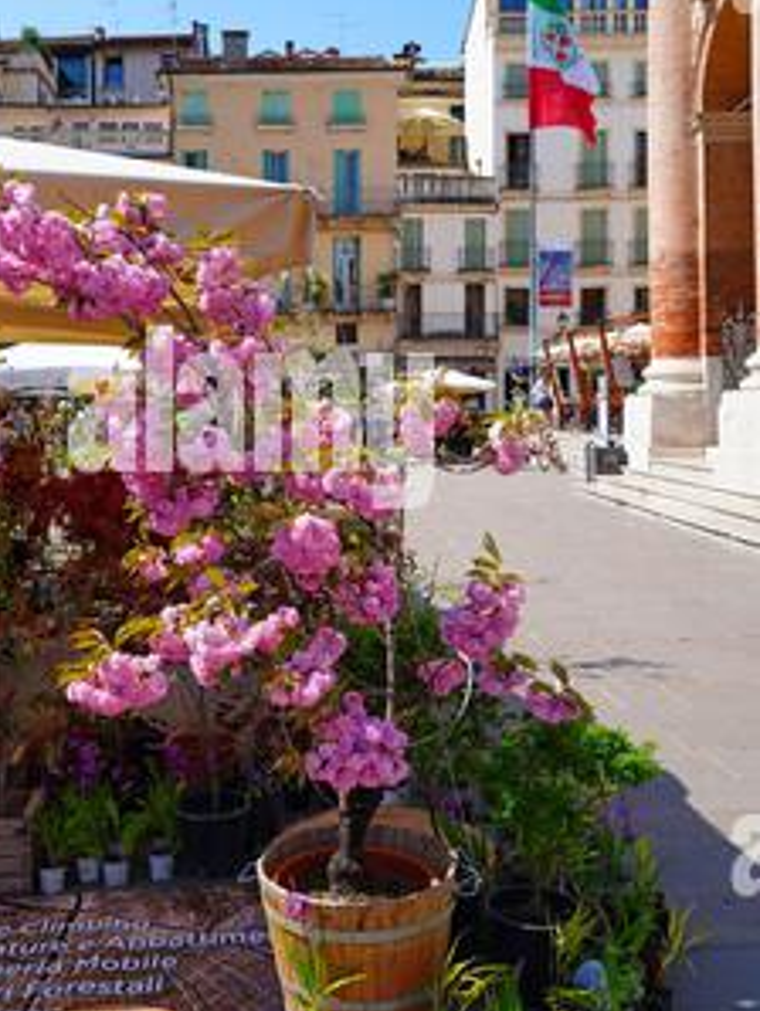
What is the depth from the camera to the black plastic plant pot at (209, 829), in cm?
413.3
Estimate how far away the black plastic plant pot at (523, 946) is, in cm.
328.5
